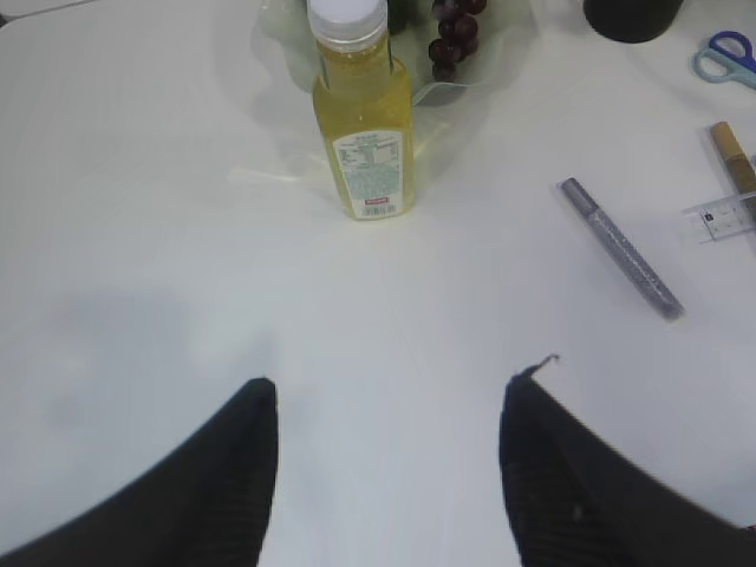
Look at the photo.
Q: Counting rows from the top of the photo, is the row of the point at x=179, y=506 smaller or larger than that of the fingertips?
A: The row number is larger for the point at x=179, y=506.
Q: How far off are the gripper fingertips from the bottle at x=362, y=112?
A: My estimate: 246 mm.
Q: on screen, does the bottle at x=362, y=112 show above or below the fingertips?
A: The bottle at x=362, y=112 appears above the fingertips in the image.
